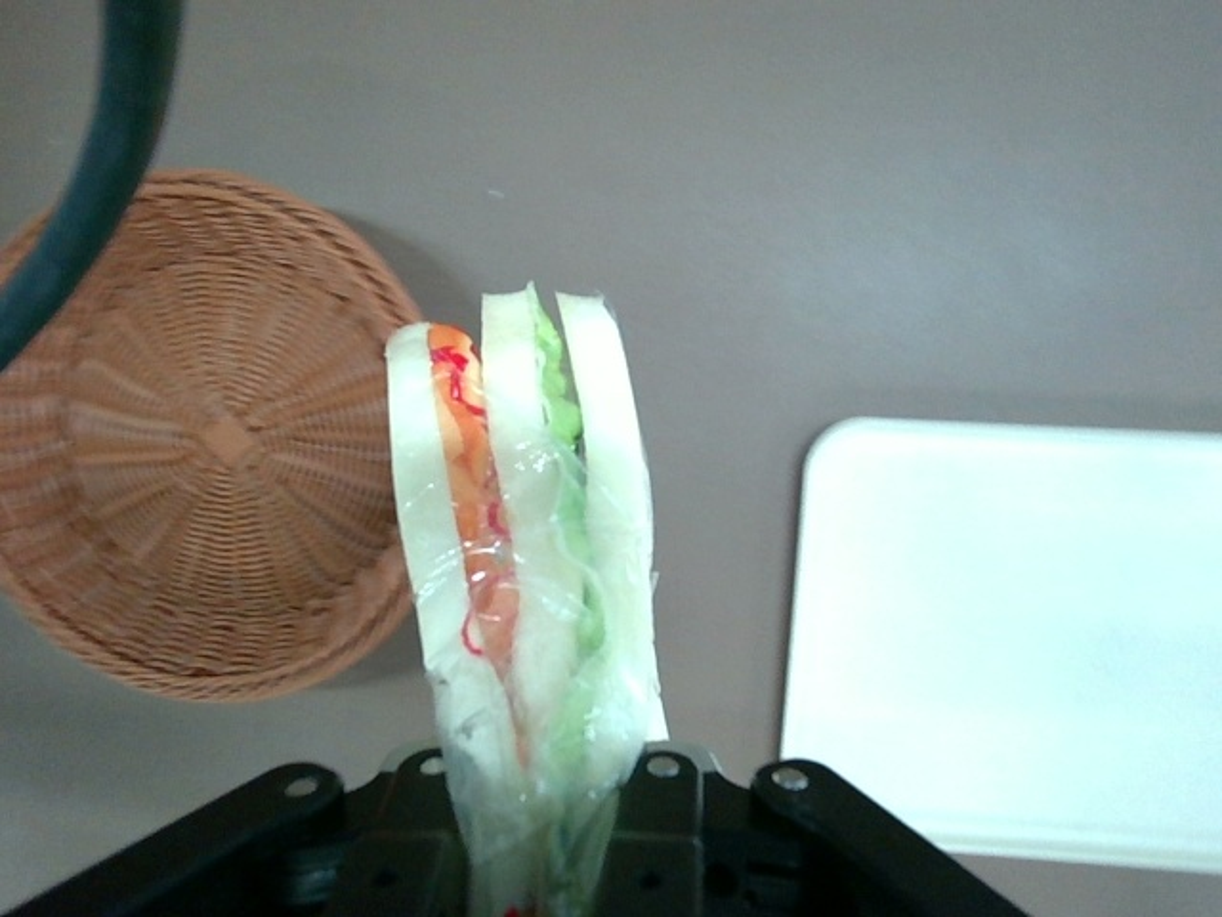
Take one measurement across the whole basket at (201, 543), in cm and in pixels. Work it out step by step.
Actual size ≈ 28.8 cm
Opposite edges: (198, 698), (215, 173)
Apparent size = √((215 − 198)² + (698 − 173)²) = 525 px
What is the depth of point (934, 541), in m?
0.440
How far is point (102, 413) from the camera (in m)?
0.445
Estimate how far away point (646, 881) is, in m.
0.085
